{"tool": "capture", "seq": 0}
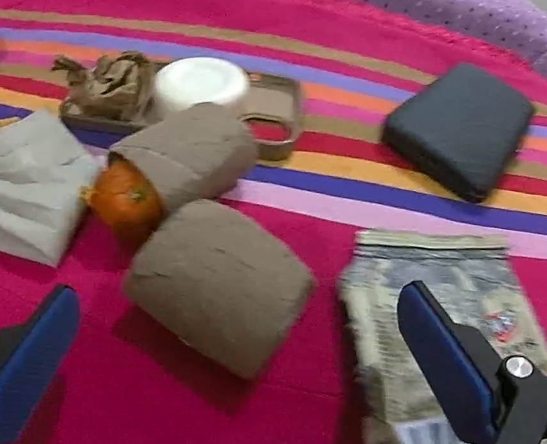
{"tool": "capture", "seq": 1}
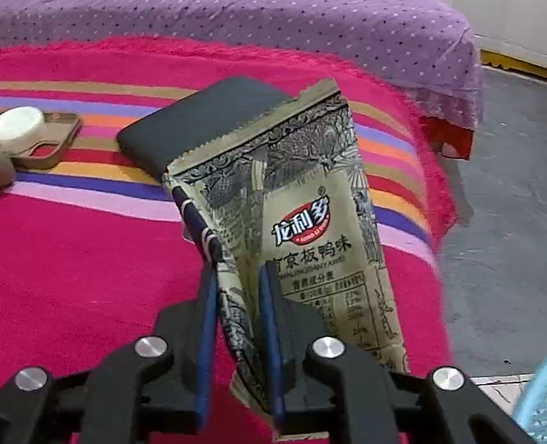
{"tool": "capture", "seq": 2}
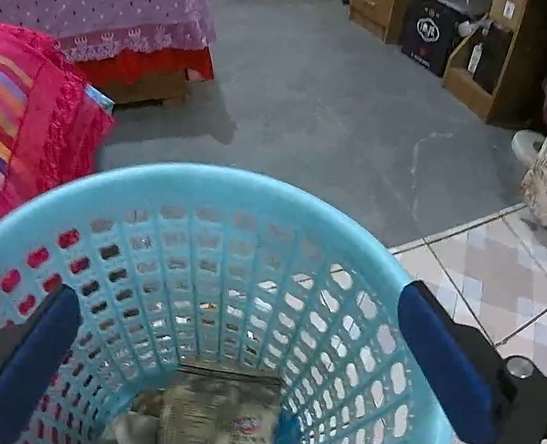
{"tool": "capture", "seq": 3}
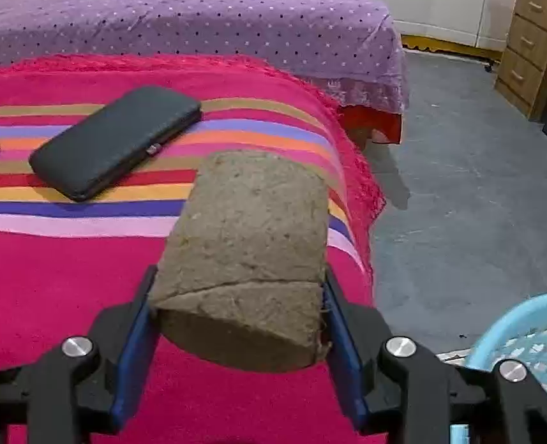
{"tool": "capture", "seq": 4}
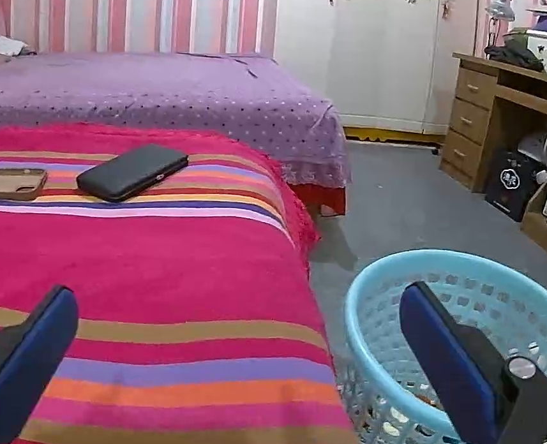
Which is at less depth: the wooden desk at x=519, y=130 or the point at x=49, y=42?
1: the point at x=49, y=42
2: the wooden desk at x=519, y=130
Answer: 2: the wooden desk at x=519, y=130
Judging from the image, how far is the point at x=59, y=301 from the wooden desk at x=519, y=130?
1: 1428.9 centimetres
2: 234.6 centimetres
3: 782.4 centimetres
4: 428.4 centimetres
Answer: 2: 234.6 centimetres
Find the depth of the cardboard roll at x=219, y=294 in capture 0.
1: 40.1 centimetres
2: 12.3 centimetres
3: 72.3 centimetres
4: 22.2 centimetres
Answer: 2: 12.3 centimetres
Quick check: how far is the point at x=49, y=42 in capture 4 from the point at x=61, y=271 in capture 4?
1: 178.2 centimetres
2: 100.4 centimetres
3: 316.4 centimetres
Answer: 3: 316.4 centimetres
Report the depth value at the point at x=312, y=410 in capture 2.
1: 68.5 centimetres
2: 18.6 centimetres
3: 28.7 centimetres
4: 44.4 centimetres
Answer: 3: 28.7 centimetres
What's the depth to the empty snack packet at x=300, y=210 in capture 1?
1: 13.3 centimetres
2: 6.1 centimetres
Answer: 1: 13.3 centimetres
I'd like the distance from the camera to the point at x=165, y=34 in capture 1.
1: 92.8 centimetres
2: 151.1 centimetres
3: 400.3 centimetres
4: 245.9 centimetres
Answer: 1: 92.8 centimetres
